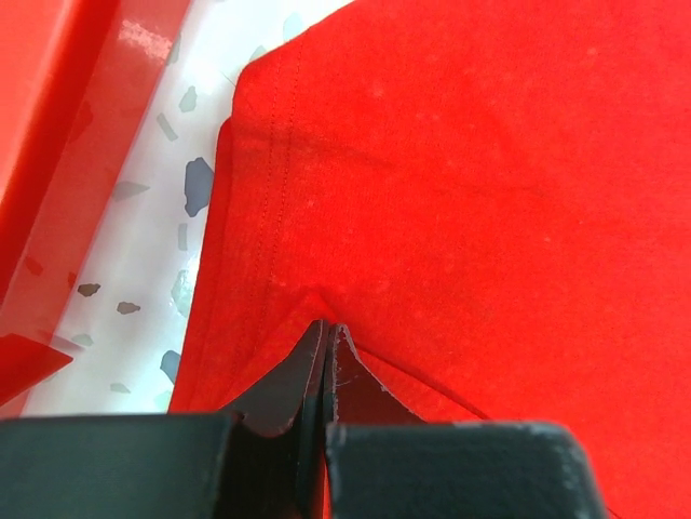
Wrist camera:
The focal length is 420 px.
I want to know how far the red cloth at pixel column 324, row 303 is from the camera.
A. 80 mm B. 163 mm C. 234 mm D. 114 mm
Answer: B. 163 mm
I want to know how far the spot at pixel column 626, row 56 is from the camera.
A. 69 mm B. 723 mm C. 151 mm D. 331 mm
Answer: C. 151 mm
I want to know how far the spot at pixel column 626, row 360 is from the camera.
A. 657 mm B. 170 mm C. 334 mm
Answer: B. 170 mm
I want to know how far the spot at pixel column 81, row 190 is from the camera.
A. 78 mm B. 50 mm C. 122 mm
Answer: C. 122 mm
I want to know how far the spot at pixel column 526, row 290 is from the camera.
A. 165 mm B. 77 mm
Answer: A. 165 mm
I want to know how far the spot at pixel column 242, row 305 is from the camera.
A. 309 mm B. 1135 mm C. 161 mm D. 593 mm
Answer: C. 161 mm
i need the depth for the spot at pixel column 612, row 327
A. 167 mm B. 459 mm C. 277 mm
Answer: A. 167 mm
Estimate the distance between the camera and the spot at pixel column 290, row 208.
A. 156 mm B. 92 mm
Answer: A. 156 mm
